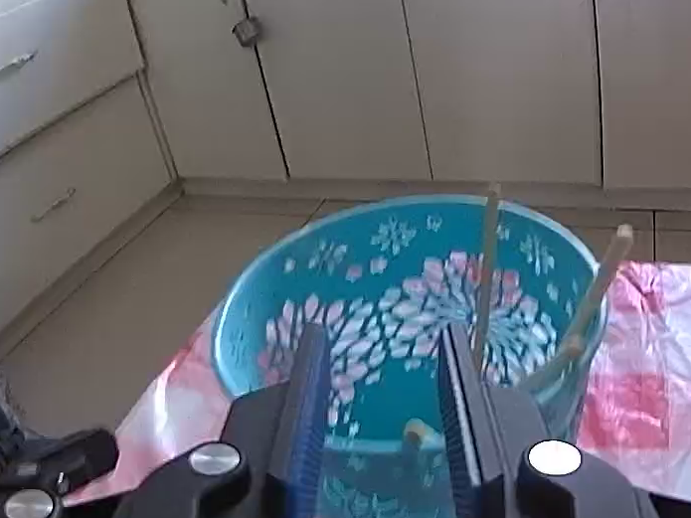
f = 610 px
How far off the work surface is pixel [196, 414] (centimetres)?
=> 0.0 centimeters
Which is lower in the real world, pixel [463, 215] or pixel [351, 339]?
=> pixel [351, 339]
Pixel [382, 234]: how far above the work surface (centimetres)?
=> 14.2 centimeters
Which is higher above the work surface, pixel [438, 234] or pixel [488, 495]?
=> pixel [488, 495]
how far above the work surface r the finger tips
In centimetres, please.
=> 18.8 centimeters
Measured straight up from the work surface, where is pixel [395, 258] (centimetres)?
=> 13.0 centimeters
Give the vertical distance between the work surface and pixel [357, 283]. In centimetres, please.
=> 12.3 centimeters
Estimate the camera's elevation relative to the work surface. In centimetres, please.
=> 28.2 centimeters
